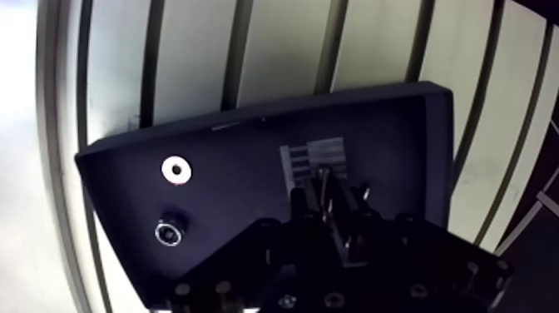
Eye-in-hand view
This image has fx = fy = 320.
Q1. Find the distance between the striped label at [323, 153] and the camera.
1) 178 mm 2) 319 mm
A1. 1

Q2. Can you estimate how far the point at [521, 265] is from the dark rectangular tray at [241, 162]?
1) 1955 mm 2) 8371 mm 3) 4045 mm
A2. 1

Q3. Say the depth of the point at [521, 265].
1) 2482 mm 2) 1325 mm 3) 708 mm 4) 4646 mm
A3. 2

Q4. How far is the dark rectangular tray at [241, 162] from me, looking through this camera?
1) 183 mm 2) 100 mm
A4. 1

Q5. Give me the depth of the point at [438, 146].
1) 306 mm 2) 636 mm 3) 148 mm
A5. 3

